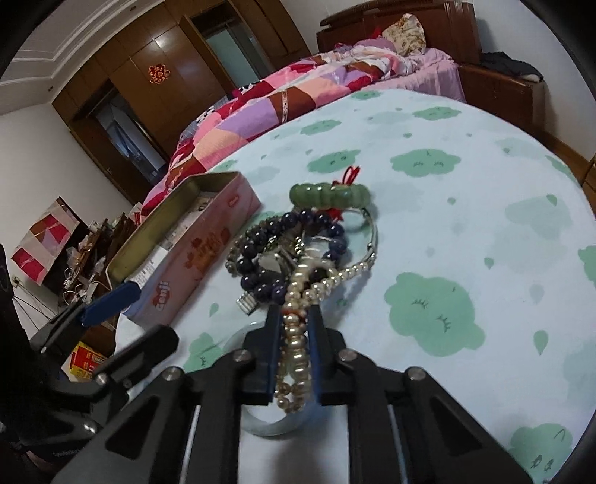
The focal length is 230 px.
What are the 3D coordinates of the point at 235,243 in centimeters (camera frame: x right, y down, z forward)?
(-5.6, -1.0, 22.4)

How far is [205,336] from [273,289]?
0.260ft

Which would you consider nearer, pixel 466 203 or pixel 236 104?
pixel 466 203

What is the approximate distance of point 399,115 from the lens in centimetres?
24.9

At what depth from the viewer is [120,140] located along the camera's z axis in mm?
2988

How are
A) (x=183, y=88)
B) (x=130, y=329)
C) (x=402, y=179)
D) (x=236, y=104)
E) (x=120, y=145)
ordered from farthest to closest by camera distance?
(x=120, y=145), (x=183, y=88), (x=236, y=104), (x=130, y=329), (x=402, y=179)

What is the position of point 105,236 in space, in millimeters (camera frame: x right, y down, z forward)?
(-1725, -159, 1600)

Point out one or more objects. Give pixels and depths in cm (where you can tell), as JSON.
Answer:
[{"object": "open pink tin box", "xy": [186, 246], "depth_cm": 20.5}, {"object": "green jade bracelet", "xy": [330, 194]}, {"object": "pearl necklace", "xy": [298, 328]}, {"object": "dark purple bead bracelet", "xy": [259, 272]}, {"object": "pale glass bangle", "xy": [268, 424]}]

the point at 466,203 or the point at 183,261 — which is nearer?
the point at 466,203

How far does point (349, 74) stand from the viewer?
87.4cm

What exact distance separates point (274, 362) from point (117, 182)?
369.6 centimetres

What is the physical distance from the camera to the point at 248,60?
9.115ft

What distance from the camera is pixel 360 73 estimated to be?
0.859m

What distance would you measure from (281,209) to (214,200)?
0.071 m

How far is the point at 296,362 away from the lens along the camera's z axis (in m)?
0.099

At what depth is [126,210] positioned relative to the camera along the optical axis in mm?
2551

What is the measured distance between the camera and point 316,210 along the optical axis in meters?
0.180

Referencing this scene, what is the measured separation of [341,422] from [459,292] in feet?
0.323
